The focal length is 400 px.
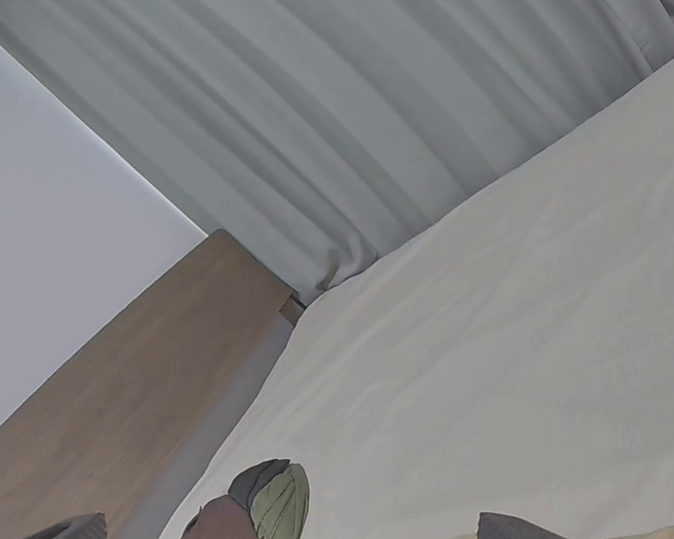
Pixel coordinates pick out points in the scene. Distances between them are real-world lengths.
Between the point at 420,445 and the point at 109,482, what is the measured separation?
81.8cm

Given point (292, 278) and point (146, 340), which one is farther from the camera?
point (292, 278)

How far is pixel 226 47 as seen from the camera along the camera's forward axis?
1184 mm

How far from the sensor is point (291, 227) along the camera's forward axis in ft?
4.702

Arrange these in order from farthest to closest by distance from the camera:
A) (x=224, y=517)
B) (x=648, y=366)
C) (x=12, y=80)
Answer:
(x=12, y=80)
(x=224, y=517)
(x=648, y=366)

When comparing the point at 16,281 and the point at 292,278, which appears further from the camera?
the point at 292,278

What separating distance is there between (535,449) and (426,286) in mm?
562

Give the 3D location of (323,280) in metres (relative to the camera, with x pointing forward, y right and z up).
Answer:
(1.490, -0.048, -0.040)

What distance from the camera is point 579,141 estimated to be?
88.1 cm

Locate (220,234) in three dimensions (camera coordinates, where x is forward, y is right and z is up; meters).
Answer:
(1.518, -0.449, 0.140)

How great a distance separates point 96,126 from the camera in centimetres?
140.2

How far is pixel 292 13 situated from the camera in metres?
1.065

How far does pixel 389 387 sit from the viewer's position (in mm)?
666

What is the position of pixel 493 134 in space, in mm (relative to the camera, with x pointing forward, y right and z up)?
(1078, 435, 378)

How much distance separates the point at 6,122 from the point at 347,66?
1287 millimetres

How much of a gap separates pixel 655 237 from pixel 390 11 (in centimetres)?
86.7

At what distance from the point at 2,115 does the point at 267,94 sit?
106.3 cm

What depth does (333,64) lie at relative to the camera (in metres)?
1.112

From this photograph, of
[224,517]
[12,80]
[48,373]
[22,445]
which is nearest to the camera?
[224,517]

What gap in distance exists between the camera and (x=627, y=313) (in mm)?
398

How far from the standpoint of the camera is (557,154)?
0.929 m

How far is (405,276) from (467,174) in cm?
38.4

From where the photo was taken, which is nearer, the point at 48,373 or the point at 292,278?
the point at 48,373
